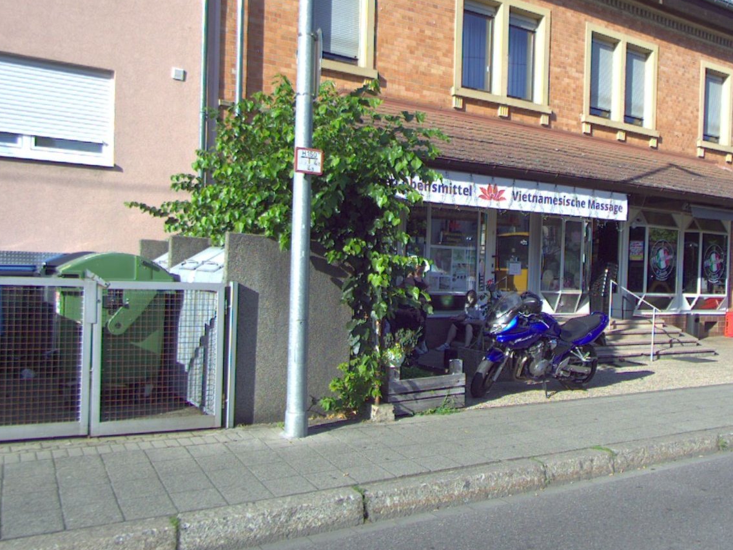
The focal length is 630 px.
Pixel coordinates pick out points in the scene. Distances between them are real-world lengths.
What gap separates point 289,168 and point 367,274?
1.20 metres

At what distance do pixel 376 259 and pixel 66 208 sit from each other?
203 inches

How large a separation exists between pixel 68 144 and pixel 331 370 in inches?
212

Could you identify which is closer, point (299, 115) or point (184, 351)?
point (299, 115)

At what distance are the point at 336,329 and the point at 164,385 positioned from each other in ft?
6.36

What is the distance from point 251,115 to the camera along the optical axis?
660cm

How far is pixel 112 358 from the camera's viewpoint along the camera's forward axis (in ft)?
20.3

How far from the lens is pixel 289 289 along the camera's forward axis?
17.2 feet

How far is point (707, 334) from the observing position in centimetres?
1471

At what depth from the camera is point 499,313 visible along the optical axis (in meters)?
7.06

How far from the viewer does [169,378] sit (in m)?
6.49

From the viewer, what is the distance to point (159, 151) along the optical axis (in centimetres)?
932

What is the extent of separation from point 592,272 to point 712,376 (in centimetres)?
450

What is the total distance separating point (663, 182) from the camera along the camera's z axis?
1240cm

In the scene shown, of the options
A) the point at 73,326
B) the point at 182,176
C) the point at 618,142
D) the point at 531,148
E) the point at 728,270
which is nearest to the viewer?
the point at 73,326

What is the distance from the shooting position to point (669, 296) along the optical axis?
1500cm

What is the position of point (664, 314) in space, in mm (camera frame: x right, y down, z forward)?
(7063, 904, 14832)

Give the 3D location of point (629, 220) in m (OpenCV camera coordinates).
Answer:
(5.94, -1.19, 14.14)

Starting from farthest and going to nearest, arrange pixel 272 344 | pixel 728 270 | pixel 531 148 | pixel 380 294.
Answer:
pixel 728 270, pixel 531 148, pixel 380 294, pixel 272 344

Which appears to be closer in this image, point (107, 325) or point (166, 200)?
point (107, 325)

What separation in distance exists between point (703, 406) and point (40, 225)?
855 centimetres

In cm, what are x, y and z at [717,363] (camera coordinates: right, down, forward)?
(577, 140, 1025)
